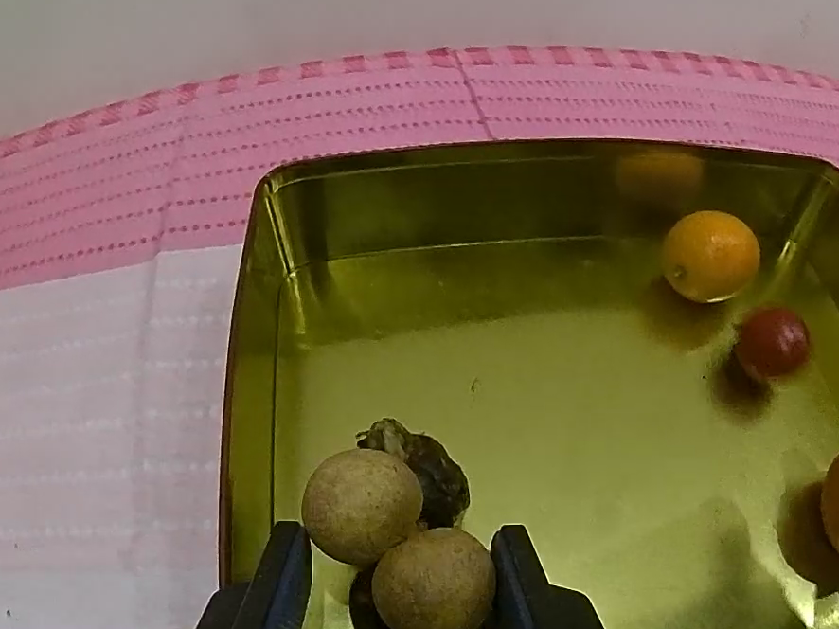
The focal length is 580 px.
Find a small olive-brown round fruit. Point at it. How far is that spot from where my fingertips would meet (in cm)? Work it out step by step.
Where the fingertips would meet: at (397, 538), depth ≈ 13.1 cm
Small olive-brown round fruit: at (359, 509), depth ≈ 11.1 cm
Forward = object depth - fingertip depth = 11.1 - 13.1 = -2.0 cm
Right of the fingertips ≈ -0.7 cm
Down from the fingertips ≈ -1.1 cm
Total distance = sqrt(forward^2 + right^2 + down^2) = sqrt((-2.0)^2 + (-0.7)^2 + (-1.1)^2) = 2.4 cm
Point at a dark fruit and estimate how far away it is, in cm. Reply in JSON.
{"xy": [775, 338], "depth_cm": 16.5}
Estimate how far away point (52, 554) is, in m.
0.16
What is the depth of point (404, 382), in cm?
19.1
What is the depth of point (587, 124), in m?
0.27
